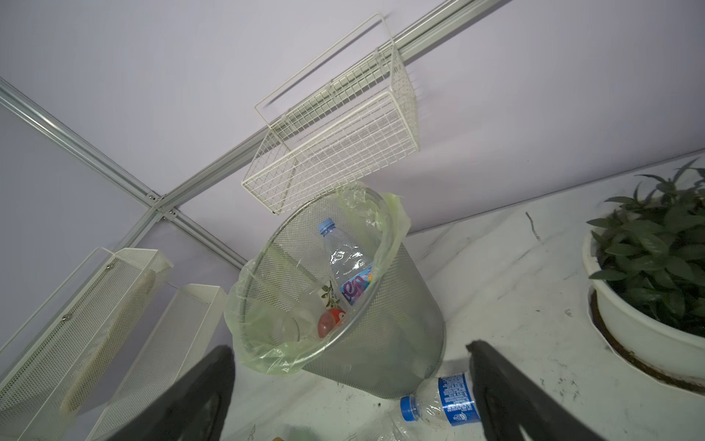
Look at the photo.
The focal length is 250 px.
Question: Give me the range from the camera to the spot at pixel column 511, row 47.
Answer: Approx. 369mm

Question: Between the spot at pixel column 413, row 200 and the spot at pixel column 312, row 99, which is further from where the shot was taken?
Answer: The spot at pixel column 413, row 200

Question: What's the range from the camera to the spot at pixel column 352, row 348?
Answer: Approx. 282mm

